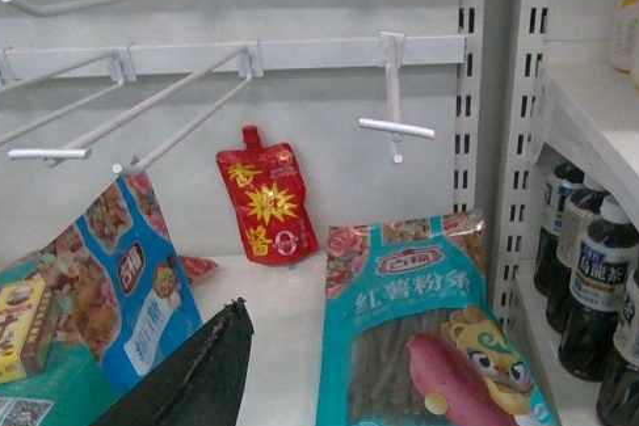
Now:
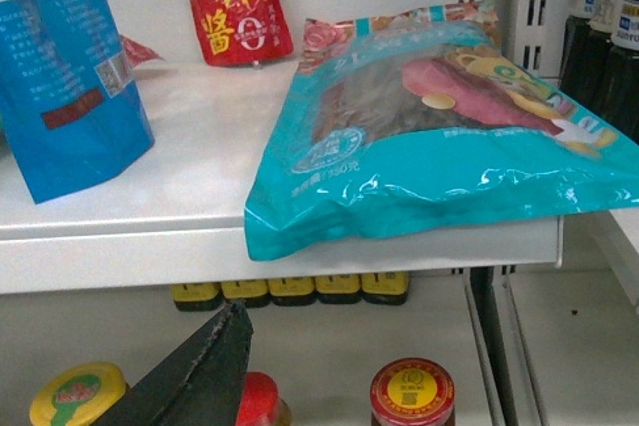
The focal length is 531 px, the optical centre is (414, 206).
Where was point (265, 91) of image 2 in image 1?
[301, 307]
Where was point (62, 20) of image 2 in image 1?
[172, 345]
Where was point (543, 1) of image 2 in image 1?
[523, 205]
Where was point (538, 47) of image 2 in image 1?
[519, 237]
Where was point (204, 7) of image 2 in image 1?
[248, 223]
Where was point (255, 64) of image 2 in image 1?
[288, 265]
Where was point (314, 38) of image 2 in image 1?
[336, 242]
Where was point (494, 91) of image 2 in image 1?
[475, 382]
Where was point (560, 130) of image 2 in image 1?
out of view
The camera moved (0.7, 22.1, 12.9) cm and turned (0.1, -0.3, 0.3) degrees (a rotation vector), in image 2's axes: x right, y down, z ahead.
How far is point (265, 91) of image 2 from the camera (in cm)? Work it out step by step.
In image 1: (301, 307)
Lens distortion: small
Corrected for the turn = (301, 307) rotated by (-0.1, 0.3, -0.3) degrees = (304, 308)
Disparity in y = 308 - 91 = 217 px
Pixels from centre = 308 - 206 = 102 px
Depth = (focal length × move down - pixels from centre × move ahead) / disparity = (531 × 22.1 - 102 × 12.9) / 217 = (11735.1 - 1315.8) / 217 = 10419.3 / 217 = 48.0 cm
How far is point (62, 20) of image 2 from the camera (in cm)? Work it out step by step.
In image 1: (172, 345)
Lens distortion: small
Corrected for the turn = (172, 345) rotated by (-0.1, 0.3, -0.3) degrees = (176, 347)
Disparity in y = 347 - 20 = 327 px
Pixels from centre = 347 - 206 = 141 px
Depth = (focal length × move down - pixels from centre × move ahead) / disparity = (531 × 22.1 - 141 × 12.9) / 327 = (11735.1 - 1818.9) / 327 = 9916.2 / 327 = 30.3 cm
